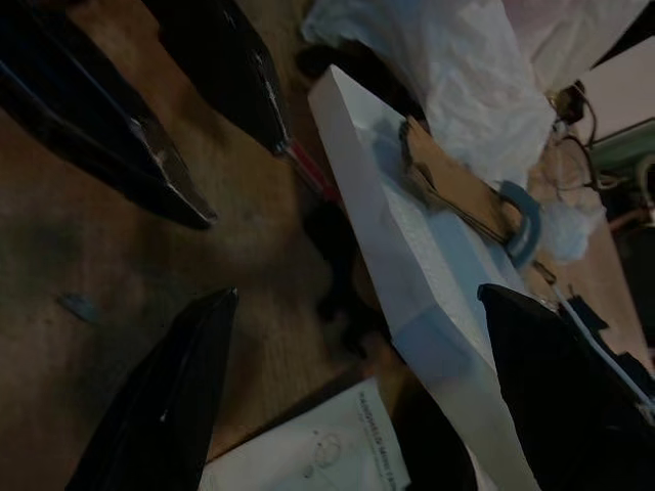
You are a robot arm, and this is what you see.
Q: For this image, determine the depth of pixel <497, 243>. (Unit: inches) Reply in plain English.
A: Close to 9.4 in.
Q: Could you estimate how far pixel <418, 139> is from the camera in inches? Reply in plain English.
A: About 7.6 in.
Q: Could you check which is nearer to the camera, pixel <124, 153> or pixel <107, 214>? Reply in plain English.
A: It looks like pixel <124, 153> is nearer.
Q: Please tell me whether pixel <176, 305> or pixel <44, 63> is farther from the camera. Reply in plain English.
A: It would be pixel <176, 305>.
Q: How far from the camera would you say pixel <286, 214> is in inches? Reply in plain English.
A: Depth: 7.5 in.
Q: Checking: how far is pixel <286, 214> from pixel <44, 63> in inches? Reply in plain English.
A: 4.6 in or so.
